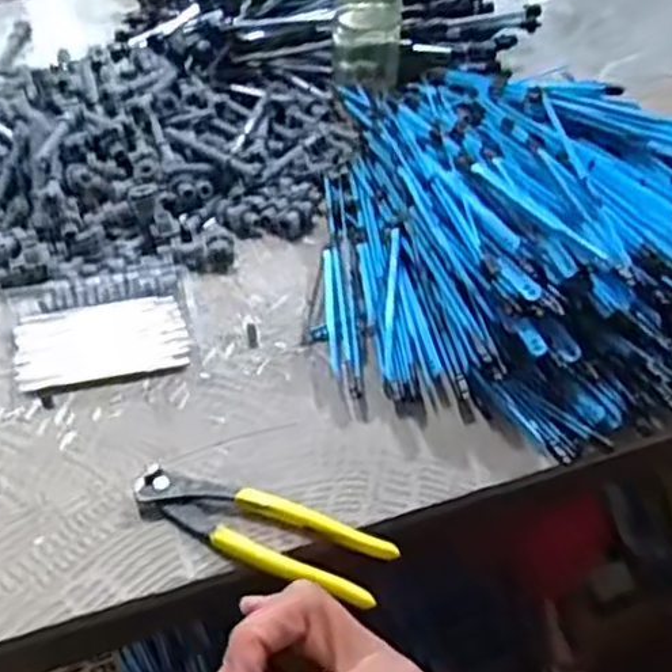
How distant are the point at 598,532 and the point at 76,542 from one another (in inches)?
28.81

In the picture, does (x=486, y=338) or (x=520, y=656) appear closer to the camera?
(x=486, y=338)

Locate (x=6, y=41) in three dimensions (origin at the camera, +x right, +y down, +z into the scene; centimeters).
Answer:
(-38.5, -34.3, 103.2)

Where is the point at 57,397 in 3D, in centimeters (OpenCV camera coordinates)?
(-19.6, 4.4, 61.2)

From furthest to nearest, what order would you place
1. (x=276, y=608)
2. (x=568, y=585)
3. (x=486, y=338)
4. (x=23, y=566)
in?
(x=568, y=585) → (x=486, y=338) → (x=23, y=566) → (x=276, y=608)

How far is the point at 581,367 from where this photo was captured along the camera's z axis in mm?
579

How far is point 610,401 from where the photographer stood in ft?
1.879

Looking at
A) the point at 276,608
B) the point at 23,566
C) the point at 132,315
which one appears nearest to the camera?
the point at 276,608

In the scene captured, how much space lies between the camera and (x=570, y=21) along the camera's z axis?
1105 millimetres

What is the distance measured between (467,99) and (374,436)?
0.316 meters

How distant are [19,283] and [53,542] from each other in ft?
0.815

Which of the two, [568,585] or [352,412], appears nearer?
[352,412]

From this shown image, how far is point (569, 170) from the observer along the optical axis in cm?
63.5

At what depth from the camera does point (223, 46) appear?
859mm

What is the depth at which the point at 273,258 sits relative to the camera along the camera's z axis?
2.412ft

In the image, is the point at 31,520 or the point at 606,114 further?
the point at 606,114

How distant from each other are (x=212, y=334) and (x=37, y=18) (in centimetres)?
63.1

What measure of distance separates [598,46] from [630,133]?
44.8cm

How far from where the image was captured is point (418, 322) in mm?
633

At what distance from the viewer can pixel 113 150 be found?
0.767m

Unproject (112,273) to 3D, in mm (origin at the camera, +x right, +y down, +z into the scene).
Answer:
(-177, -48, 688)

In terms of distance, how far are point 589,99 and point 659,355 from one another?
245 millimetres

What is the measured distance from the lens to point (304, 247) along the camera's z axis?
74.6 cm
